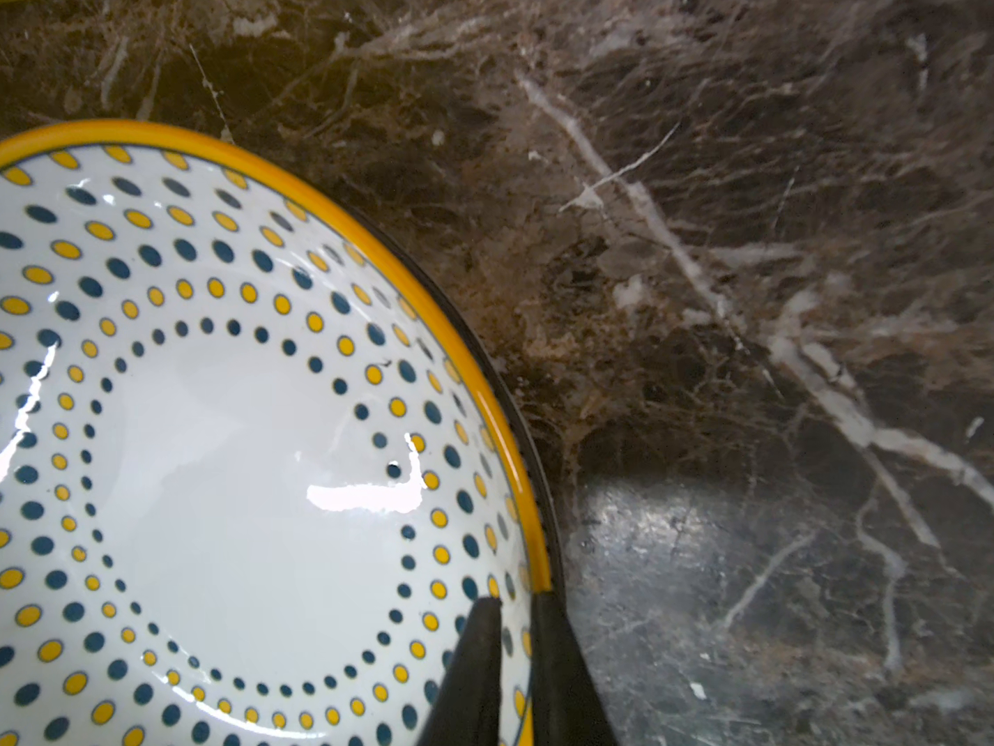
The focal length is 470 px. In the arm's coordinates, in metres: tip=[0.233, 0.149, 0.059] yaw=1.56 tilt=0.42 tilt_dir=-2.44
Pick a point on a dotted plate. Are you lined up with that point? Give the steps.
Dotted plate: pixel (196, 446)
Going straight down, the gripper lands at: (528, 577)
Error right in the picture: about -0.108 m
Error up in the picture: about 0.016 m
Picture right, in the arm's axes = (cos(yaw), sin(yaw)) = (cos(1.56), sin(1.56)) = (0.011, 1.000)
Picture up, in the arm's axes = (-sin(yaw), cos(yaw)) = (-1.000, 0.011)
Move = error right * picture right + error up * picture up = -0.108 * (0.011, 1.000) + 0.016 * (-1.000, 0.011) = (-0.017, -0.108) m
Goal = tip + move = (0.233, 0.149) + (-0.017, -0.108) = (0.216, 0.041) m
Length of the move = sqrt((-0.017)^2 + (-0.108)^2) = 0.109 m
Lined up (within 0.02 m)? 0.109 >= 0.02, so no
